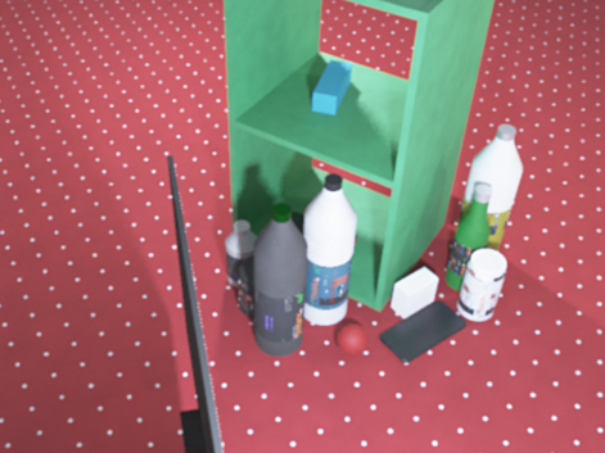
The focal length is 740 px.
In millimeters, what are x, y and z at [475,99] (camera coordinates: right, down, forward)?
(453, -332, 1965)

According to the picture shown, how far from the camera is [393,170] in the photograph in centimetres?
123.0

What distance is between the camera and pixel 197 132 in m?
1.817

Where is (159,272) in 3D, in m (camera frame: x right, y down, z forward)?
(-0.283, 0.092, 1.461)

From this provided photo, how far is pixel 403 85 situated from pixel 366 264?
356 millimetres

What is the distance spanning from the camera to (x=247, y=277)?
1.323 metres

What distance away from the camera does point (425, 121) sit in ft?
3.887

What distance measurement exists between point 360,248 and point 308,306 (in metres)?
0.214

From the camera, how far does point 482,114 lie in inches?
75.29

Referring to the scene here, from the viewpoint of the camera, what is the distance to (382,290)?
137.1 cm

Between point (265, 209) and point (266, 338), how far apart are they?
36.7 cm

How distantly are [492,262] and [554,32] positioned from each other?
1193mm

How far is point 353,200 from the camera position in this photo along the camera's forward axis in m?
1.626

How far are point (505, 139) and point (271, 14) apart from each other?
0.463m

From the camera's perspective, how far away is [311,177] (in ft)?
5.513

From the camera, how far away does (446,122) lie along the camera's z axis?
129.5cm

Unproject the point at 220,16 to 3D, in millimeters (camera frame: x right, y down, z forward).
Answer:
(-253, -648, 2274)
